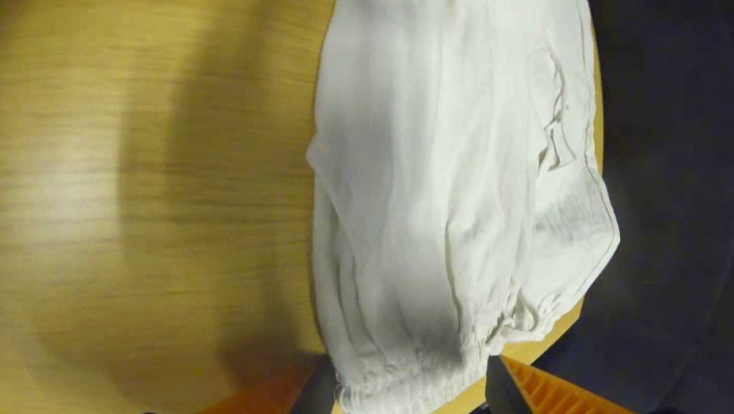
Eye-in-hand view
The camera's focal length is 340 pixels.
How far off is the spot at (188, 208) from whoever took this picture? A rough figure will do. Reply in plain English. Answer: The camera is separated from the spot at (188, 208) by 10 centimeters.
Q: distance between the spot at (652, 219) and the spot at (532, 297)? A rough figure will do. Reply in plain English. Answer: A string stretched from the spot at (652, 219) to the spot at (532, 297) would measure 34 centimeters.
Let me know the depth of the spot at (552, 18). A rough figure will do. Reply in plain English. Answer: The camera's distance to the spot at (552, 18) comes out to 25 centimeters.
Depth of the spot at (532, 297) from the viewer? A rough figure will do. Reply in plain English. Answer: In this image, the depth of the spot at (532, 297) is roughly 21 centimeters.
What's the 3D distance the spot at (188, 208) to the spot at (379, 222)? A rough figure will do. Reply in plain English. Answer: distance from the spot at (188, 208) to the spot at (379, 222) is roughly 7 centimeters
